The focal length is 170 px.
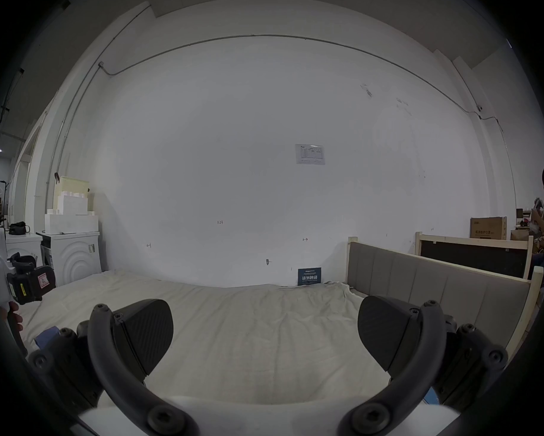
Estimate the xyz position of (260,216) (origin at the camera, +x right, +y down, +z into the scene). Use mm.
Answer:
(-78, -7, 1187)

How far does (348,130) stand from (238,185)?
1.03 meters

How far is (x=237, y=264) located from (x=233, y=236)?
0.684 ft

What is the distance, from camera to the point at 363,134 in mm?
1225

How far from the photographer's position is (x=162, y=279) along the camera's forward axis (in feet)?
3.71

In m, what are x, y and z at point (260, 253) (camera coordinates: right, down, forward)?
(-0.081, 0.250, 1.180)

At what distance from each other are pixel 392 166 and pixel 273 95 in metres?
1.23

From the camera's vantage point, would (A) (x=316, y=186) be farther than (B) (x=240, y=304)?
Yes

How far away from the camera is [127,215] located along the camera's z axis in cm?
113.5

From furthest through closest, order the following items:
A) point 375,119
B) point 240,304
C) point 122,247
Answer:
point 375,119 > point 122,247 > point 240,304

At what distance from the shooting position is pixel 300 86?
1.22 metres

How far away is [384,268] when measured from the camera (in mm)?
682

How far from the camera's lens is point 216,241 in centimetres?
116.7

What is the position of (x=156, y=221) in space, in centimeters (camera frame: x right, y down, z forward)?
(-92.6, 2.8, 114.8)

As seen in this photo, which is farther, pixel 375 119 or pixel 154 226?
pixel 375 119

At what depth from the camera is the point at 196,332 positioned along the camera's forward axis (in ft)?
1.80

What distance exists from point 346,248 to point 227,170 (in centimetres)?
107.4

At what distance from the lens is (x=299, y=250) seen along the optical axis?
1.19 m

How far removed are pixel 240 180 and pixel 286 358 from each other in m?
1.09

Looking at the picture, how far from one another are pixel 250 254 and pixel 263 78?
60.60 inches

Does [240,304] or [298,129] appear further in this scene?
[298,129]

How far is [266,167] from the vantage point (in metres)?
1.20

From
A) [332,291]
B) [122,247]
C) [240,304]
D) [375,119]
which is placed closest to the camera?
[240,304]
